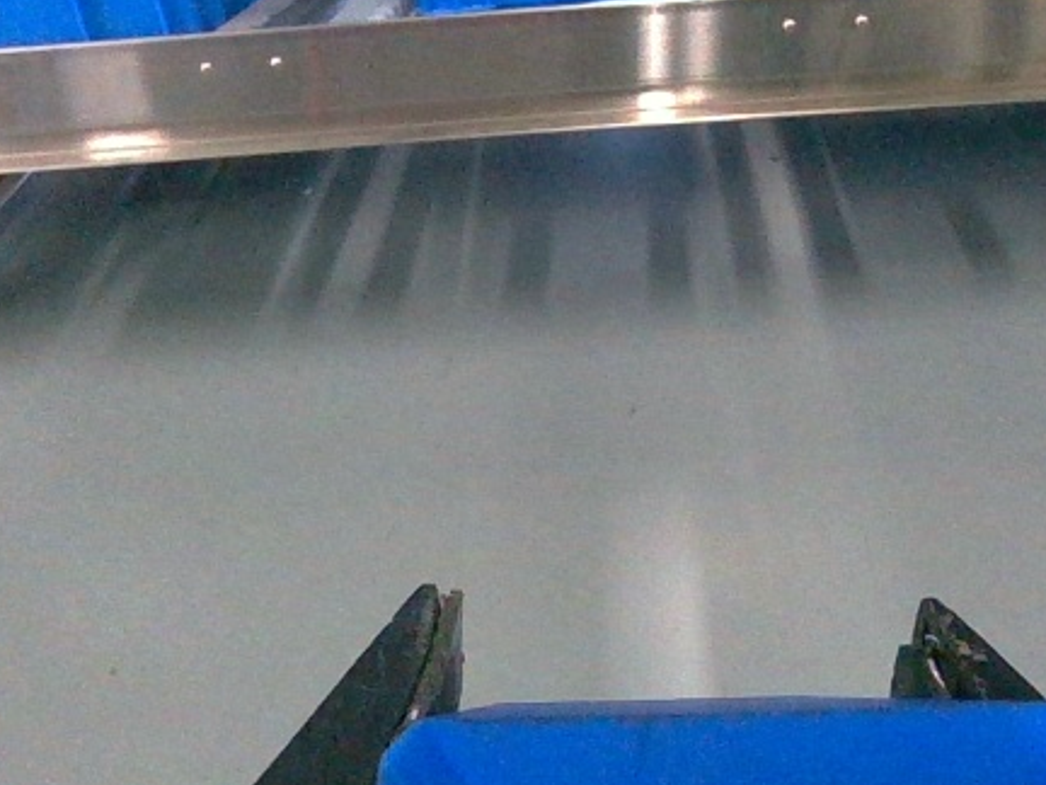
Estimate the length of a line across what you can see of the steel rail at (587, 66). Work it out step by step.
True size ≈ 9.7 cm
Edge pixels: (583, 5), (592, 129)
Size in the image = √((592 - 583)² + (129 - 5)²) = 124 px
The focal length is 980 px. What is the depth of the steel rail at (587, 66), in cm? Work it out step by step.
Distance from the camera = focal length · true size / size in the image = 980 · 9.7 / 124 = 76.7 cm
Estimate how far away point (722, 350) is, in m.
1.040
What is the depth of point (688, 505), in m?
0.883
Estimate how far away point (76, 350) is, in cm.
112.5
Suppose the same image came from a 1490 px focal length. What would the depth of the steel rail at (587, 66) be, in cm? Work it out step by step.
Distance from the camera = focal length · true size / size in the image = 1490 · 9.7 / 124 = 116.6 cm
